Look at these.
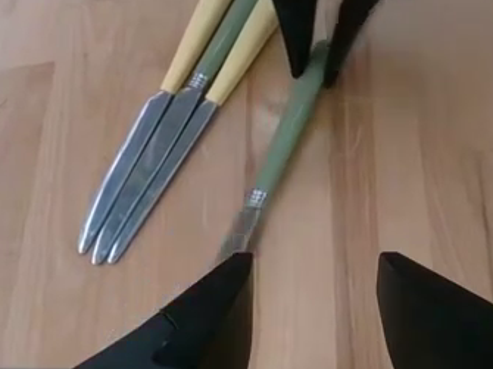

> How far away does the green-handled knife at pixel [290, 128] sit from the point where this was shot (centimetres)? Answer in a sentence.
The distance from the camera to the green-handled knife at pixel [290, 128] comes out to 26.5 centimeters.
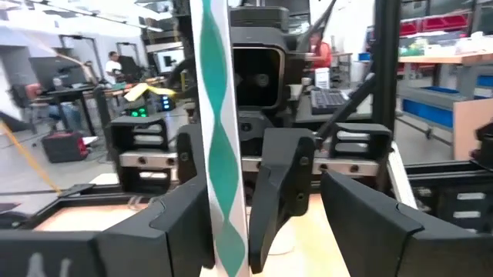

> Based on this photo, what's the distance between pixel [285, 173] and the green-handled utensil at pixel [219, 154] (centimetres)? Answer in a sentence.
The distance from pixel [285, 173] to the green-handled utensil at pixel [219, 154] is 6.1 centimeters.
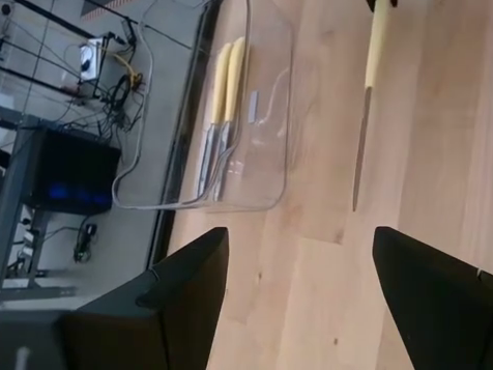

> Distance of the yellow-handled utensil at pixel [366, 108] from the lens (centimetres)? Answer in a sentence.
The estimated depth of the yellow-handled utensil at pixel [366, 108] from the camera is 30.9 centimeters.
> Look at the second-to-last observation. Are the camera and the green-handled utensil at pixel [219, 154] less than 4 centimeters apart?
no
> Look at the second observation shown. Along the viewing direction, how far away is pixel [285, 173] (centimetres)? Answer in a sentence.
The distance from the camera to pixel [285, 173] is 12.9 centimeters.
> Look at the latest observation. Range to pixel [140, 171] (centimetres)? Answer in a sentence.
The picture puts pixel [140, 171] at a depth of 233.8 centimeters.
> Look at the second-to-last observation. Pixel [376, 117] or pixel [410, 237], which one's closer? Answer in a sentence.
Of pixel [410, 237] and pixel [376, 117], the shallower in depth is pixel [410, 237].
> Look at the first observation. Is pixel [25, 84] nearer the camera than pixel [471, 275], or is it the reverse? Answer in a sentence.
In the comparison between pixel [25, 84] and pixel [471, 275], the closer to the camera is pixel [471, 275].
